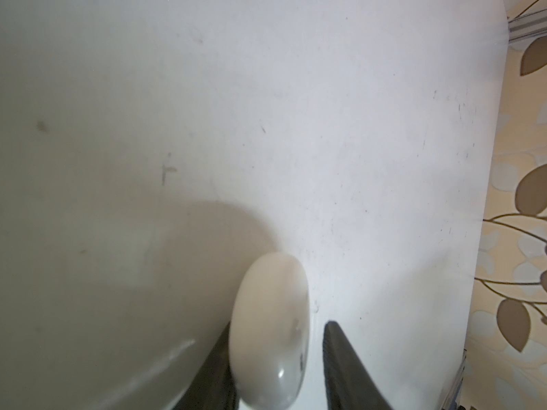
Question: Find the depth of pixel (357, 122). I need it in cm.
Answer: around 13.6 centimeters

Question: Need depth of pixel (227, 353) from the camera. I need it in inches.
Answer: around 3.0 inches

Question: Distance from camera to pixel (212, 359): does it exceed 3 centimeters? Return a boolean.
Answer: true

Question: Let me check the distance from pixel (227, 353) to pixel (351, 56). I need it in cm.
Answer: around 14.6 centimeters

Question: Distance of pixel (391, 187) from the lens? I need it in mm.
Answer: around 176 millimeters

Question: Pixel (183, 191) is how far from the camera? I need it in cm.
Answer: around 7.7 centimeters

